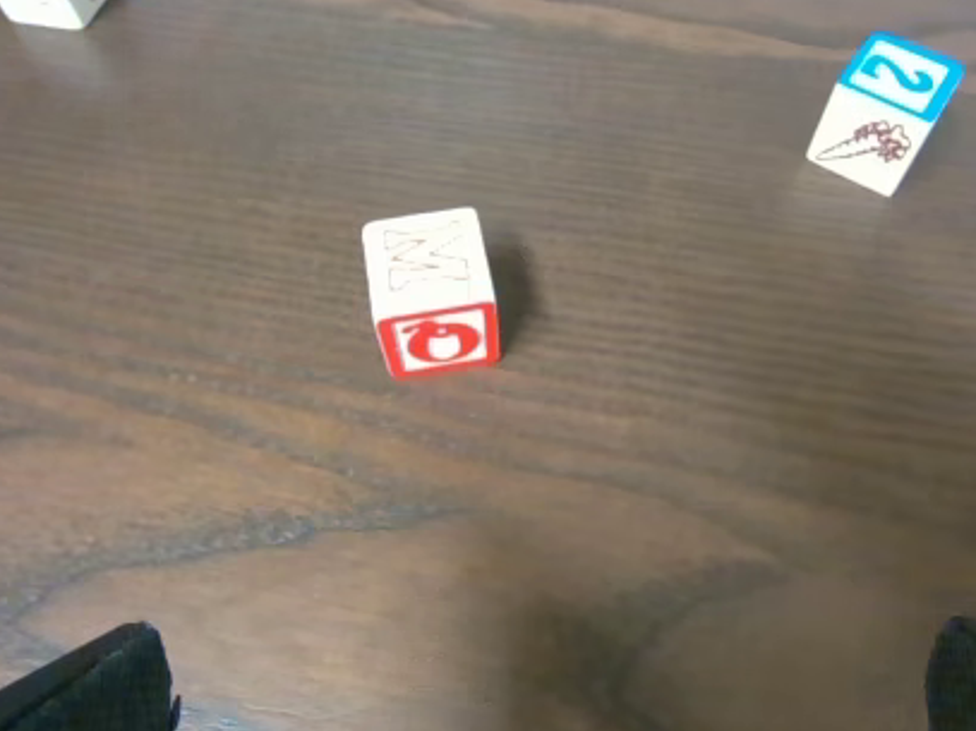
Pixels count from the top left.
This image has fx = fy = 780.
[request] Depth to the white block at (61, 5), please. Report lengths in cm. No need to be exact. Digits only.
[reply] 27
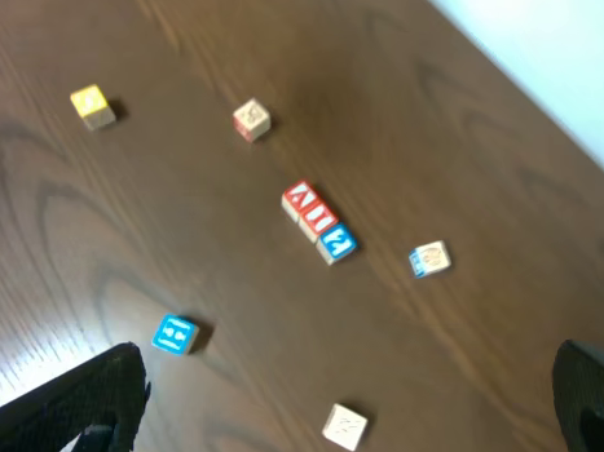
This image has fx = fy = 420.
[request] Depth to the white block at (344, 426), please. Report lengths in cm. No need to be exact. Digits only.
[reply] 39
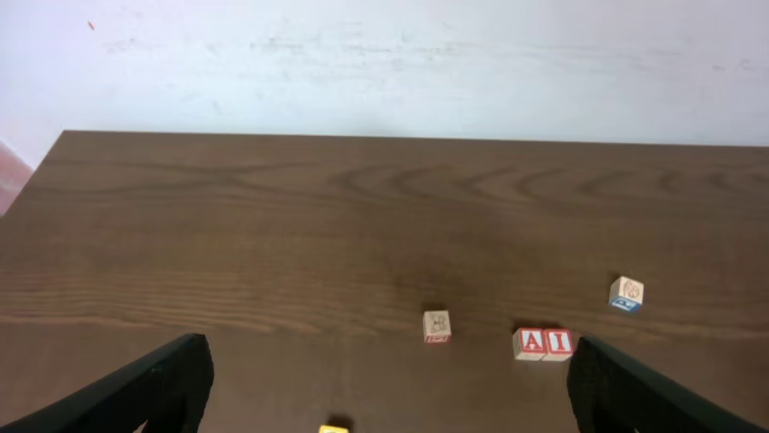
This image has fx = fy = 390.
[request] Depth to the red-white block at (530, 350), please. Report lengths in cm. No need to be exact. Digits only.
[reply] 46
